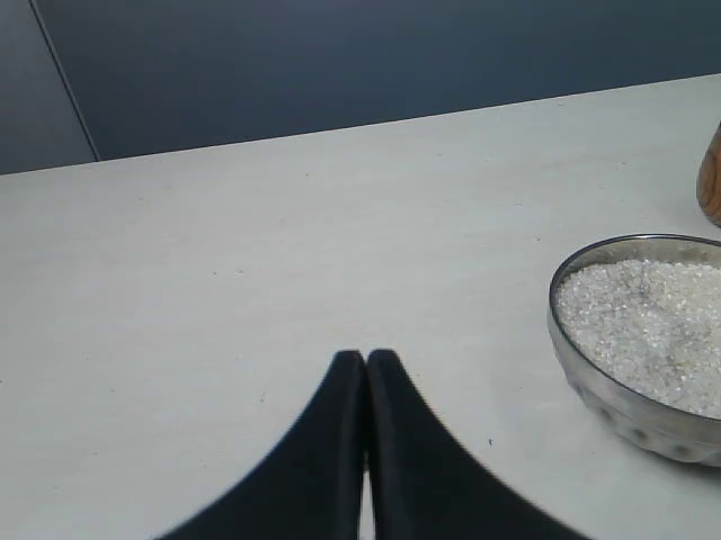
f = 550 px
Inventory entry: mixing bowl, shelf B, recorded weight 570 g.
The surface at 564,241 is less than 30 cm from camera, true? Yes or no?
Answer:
no
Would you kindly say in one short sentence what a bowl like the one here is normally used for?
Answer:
It is normally used for holding or mixing food.
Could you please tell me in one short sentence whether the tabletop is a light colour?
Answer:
Yes, the tabletop is a light colour.
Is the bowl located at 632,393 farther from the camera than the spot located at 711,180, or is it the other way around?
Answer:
the spot located at 711,180
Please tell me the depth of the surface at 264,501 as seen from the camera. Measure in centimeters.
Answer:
6.6 cm
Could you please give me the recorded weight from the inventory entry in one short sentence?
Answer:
The recorded weight is 570 g.
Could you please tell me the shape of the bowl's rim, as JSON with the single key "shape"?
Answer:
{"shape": "round"}
